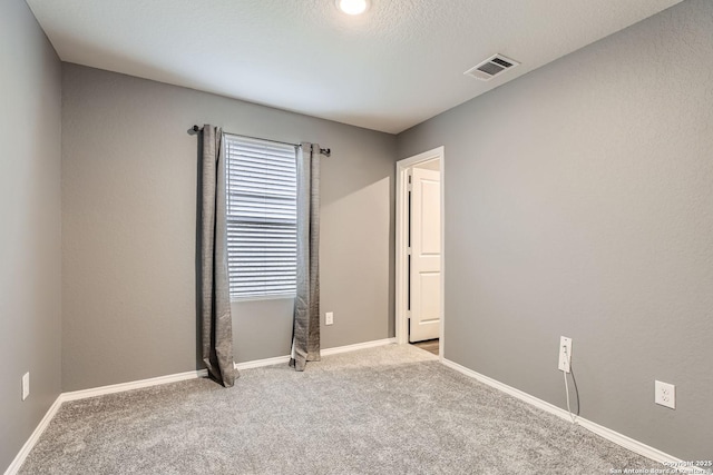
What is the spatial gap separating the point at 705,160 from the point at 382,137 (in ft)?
8.78

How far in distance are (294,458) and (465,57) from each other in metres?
2.63

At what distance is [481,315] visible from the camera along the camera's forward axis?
2867 mm

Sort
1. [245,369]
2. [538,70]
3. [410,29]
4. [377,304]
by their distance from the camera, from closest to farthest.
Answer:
[410,29]
[538,70]
[245,369]
[377,304]

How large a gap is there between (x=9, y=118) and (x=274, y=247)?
1909 mm

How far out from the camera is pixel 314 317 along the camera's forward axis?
10.7 feet

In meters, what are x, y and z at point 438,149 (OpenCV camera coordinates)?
(0.79, -0.85, 3.33)

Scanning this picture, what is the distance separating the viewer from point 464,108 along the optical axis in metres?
3.05

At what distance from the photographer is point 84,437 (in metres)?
1.95

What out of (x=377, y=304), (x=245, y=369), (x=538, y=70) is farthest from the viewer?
(x=377, y=304)

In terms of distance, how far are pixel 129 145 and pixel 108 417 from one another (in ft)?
6.16

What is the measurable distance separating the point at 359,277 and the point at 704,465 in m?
2.68

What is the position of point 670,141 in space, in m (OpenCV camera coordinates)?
(1.64, -0.50, 1.81)

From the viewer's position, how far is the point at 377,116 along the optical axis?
3369 mm

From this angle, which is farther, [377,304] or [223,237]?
[377,304]

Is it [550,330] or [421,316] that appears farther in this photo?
[421,316]

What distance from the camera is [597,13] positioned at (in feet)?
6.10

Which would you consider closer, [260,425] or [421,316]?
[260,425]

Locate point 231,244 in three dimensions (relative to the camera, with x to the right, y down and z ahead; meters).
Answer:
(-1.08, 0.06, 2.98)

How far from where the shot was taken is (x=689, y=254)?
175cm

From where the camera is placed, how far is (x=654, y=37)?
186 centimetres

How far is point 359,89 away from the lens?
2789 millimetres

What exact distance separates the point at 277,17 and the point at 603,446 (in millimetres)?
3001
